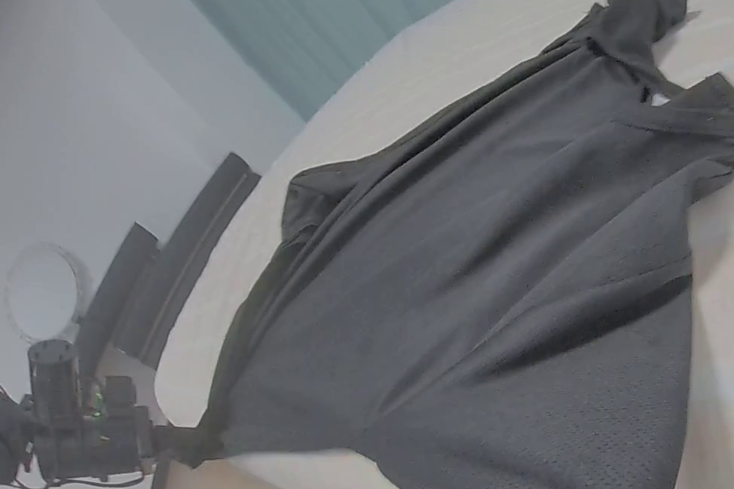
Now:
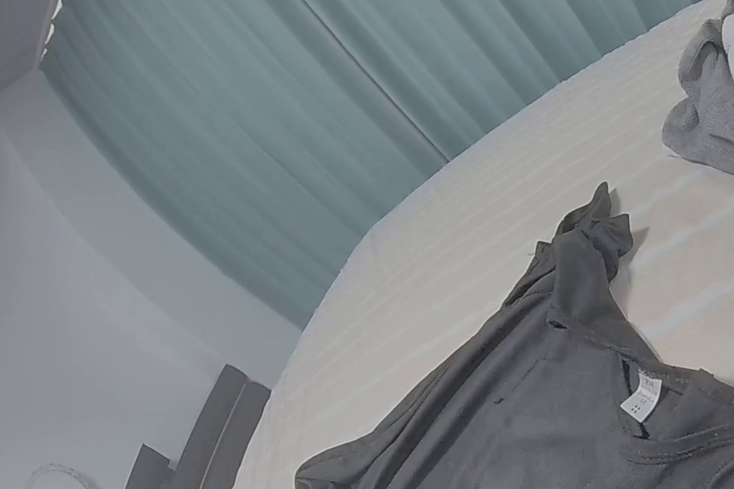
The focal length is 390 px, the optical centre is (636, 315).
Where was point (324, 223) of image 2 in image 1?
[359, 20]
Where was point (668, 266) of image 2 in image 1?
[700, 40]
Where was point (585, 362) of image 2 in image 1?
[606, 91]
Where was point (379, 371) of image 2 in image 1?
[390, 124]
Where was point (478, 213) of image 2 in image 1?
[524, 6]
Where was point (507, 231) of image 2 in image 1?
[550, 16]
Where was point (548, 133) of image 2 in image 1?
out of view
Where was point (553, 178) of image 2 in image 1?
out of view
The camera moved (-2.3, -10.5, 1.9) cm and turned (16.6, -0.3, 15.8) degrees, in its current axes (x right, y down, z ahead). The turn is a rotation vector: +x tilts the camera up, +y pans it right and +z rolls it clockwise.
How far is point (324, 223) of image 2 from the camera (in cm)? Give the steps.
Same point in image 1: (359, 20)
Lens distortion: too large to triangulate
Depth by eye ≈ 164.0 cm
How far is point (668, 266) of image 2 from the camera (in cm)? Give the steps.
Same point in image 1: (700, 40)
Lens distortion: too large to triangulate
Depth by eye ≈ 31.5 cm
